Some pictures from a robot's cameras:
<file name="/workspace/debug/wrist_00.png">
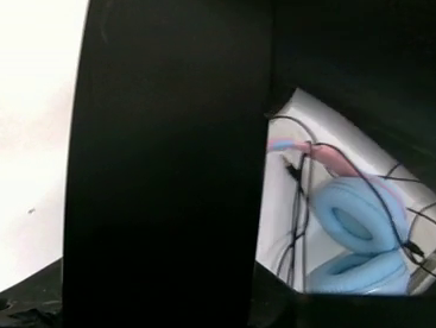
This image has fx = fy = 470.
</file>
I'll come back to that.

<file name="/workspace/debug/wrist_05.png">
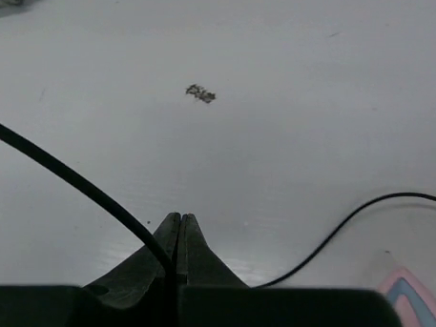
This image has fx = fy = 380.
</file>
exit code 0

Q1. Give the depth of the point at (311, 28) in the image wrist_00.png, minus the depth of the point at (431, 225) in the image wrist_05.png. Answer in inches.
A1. -6.0 inches

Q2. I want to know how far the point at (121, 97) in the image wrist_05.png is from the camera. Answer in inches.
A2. 13.5 inches

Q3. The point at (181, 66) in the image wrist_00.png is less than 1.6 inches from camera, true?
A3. no

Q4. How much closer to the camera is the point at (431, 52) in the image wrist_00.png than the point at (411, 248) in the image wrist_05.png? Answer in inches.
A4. 6.0 inches

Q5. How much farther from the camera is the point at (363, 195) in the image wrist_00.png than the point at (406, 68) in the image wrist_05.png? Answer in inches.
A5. 6.0 inches

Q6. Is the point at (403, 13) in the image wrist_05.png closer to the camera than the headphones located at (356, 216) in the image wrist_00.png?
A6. yes

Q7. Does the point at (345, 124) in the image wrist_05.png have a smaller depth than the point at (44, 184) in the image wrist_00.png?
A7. yes

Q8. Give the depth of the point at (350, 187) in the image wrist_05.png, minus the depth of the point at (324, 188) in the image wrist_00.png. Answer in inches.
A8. -8.1 inches

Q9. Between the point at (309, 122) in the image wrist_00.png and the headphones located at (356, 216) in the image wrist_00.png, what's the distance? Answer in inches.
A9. 4.7 inches

